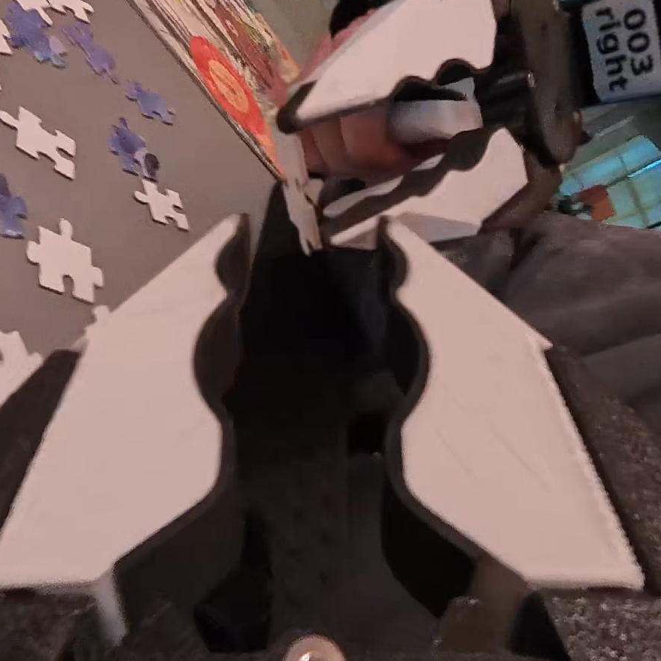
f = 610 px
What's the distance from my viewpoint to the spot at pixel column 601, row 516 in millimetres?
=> approx. 71 mm
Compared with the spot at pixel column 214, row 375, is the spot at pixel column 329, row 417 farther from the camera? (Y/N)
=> Y
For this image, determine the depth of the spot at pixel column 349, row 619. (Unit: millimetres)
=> approx. 310 mm
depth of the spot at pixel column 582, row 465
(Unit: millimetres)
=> approx. 77 mm
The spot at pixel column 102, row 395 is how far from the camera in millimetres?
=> approx. 85 mm
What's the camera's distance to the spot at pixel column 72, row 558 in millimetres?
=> approx. 66 mm
